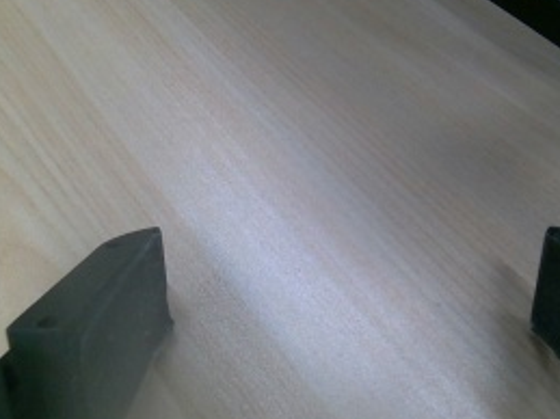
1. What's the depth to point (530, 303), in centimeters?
It's roughly 10.0 cm from the lens.
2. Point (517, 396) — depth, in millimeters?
The depth is 90 mm.
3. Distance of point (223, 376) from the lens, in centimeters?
I'd say 9.7 cm.
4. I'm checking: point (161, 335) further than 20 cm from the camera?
No.
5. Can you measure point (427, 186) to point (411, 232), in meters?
0.014 m
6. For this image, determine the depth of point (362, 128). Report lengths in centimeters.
I'd estimate 12.8 cm.
